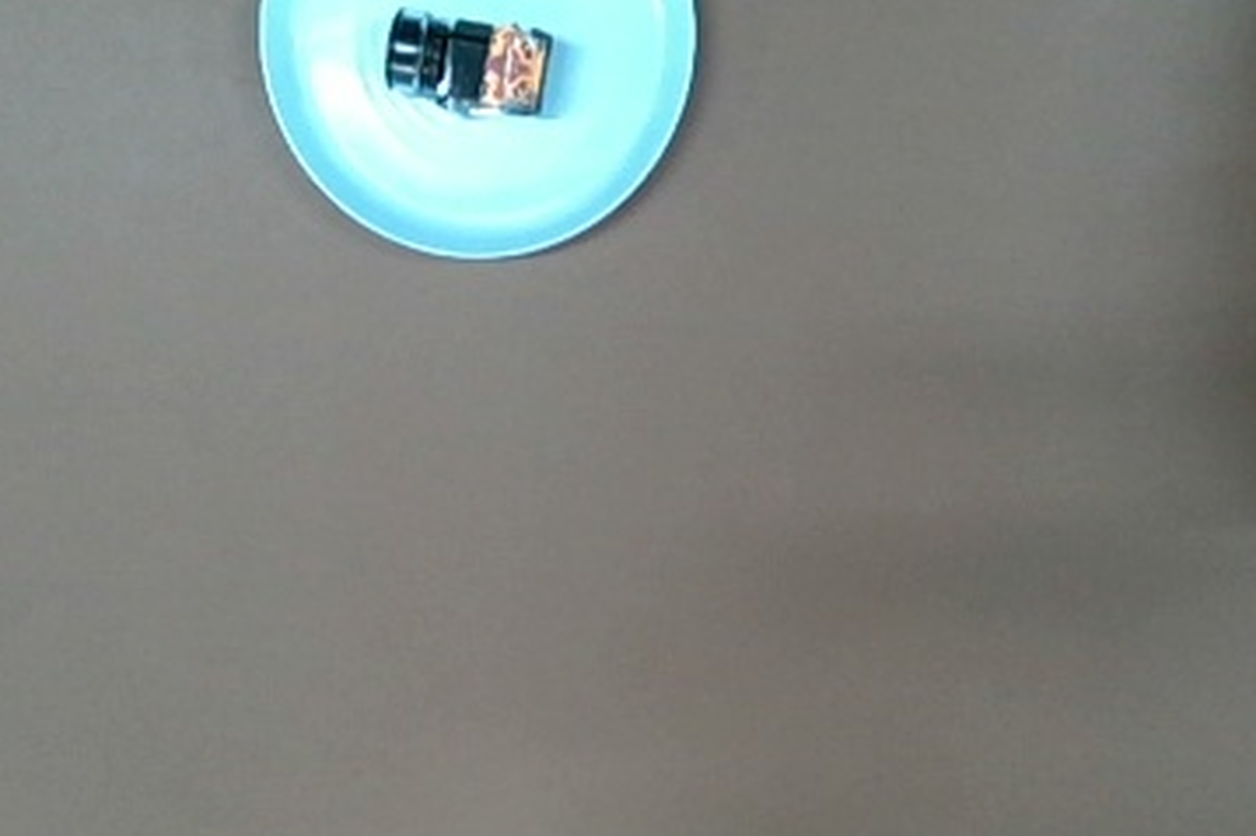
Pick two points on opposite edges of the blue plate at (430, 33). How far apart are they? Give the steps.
Real span: about 18.5 cm
Endpoints: (260, 33), (694, 33)
Apparent span = 694 - 260 = 434 px
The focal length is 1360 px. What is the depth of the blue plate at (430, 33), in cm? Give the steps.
Depth = focal length * real span / apparent span = 1360 * 18.5 / 434 = 58.0 cm
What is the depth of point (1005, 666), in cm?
63.1
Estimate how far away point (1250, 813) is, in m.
0.639
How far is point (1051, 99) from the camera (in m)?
0.585
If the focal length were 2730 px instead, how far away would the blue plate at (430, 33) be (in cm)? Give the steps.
Depth = focal length * real span / apparent span = 2730 * 18.5 / 434 = 116.4 cm
